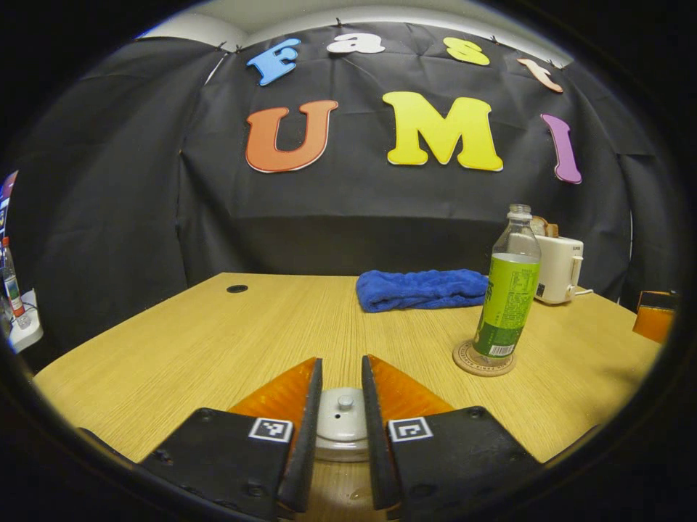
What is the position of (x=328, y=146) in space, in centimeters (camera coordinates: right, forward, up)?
(-5.1, 55.8, 35.5)

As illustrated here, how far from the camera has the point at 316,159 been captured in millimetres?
566

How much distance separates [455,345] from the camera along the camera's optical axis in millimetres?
276

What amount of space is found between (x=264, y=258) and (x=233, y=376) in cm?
46.9

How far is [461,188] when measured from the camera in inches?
20.42

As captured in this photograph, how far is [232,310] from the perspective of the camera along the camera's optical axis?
381mm

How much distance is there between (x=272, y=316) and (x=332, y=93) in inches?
28.27

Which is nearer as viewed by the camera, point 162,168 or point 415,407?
point 415,407

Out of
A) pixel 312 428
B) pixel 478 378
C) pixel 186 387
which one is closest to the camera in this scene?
pixel 312 428

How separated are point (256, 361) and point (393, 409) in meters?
0.221

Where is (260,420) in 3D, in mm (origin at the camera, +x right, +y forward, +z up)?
(-31, 59, -64)

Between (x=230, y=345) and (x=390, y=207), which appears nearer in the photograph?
(x=230, y=345)

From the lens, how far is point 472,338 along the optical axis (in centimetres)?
28.9

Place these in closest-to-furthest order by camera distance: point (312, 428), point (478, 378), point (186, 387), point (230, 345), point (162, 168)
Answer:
point (312, 428) < point (186, 387) < point (478, 378) < point (230, 345) < point (162, 168)

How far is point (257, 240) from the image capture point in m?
0.620

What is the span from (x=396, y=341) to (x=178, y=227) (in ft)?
2.487

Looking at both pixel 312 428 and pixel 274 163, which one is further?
pixel 274 163

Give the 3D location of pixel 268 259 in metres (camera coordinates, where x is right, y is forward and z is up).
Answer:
(-0.225, 0.631, 0.006)

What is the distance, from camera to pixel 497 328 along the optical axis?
0.202 metres

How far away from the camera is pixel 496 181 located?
0.497 meters

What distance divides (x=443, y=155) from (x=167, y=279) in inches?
36.47

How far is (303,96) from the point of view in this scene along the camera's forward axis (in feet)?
1.807

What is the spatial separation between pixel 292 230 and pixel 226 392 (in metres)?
0.489
